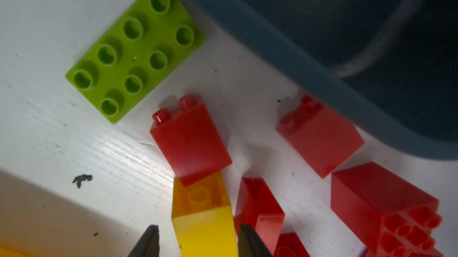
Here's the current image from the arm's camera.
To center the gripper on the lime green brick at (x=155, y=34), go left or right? left
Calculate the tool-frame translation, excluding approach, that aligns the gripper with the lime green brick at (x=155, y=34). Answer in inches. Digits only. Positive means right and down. (-0.8, -3.3)
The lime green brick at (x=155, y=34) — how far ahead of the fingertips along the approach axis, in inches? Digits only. 1.4
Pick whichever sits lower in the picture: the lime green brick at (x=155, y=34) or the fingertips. the fingertips
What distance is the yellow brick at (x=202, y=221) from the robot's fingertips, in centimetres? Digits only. 0.6
